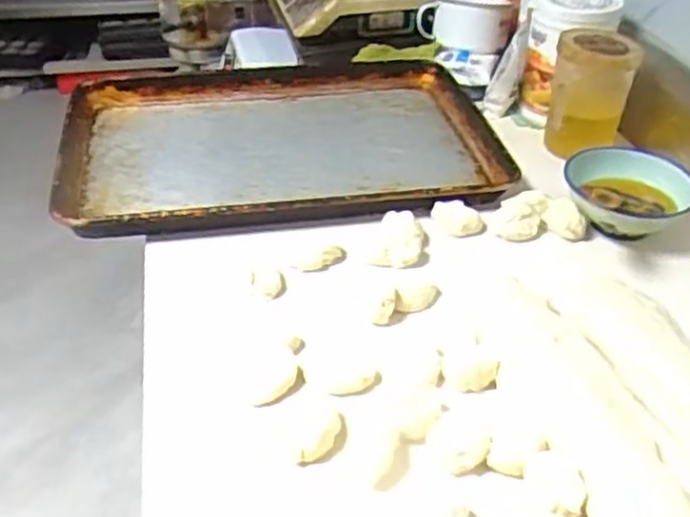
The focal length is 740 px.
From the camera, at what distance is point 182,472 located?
2.165 ft

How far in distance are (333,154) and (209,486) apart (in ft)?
1.899

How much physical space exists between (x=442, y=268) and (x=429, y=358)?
16.9cm

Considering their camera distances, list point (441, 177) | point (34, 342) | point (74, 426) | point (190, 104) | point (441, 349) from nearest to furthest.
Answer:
point (441, 349) → point (441, 177) → point (190, 104) → point (74, 426) → point (34, 342)

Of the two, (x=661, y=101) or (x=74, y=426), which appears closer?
(x=661, y=101)

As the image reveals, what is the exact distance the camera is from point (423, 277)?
0.873 metres

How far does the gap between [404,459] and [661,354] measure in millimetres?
285

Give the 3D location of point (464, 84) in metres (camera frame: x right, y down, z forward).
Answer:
(0.206, -0.300, 1.270)

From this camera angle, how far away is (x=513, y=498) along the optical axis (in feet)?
2.059

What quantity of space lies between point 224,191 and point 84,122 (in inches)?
11.98

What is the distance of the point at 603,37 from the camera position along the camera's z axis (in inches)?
39.55

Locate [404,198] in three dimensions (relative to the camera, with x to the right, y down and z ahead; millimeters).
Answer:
(77, -78, 953)

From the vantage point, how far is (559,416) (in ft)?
2.200

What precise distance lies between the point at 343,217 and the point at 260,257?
0.124 meters

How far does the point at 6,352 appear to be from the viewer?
206.9 centimetres

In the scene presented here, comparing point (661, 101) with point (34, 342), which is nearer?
point (661, 101)

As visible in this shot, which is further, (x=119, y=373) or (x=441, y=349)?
(x=119, y=373)

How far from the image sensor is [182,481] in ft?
2.151

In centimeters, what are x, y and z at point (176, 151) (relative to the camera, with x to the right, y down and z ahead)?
(-26.0, -16.5, 113.7)

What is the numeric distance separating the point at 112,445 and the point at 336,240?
1057mm

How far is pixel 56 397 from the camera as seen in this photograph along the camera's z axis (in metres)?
1.902

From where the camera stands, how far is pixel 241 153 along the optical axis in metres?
1.104

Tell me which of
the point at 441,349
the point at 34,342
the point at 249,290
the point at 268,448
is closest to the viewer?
the point at 268,448
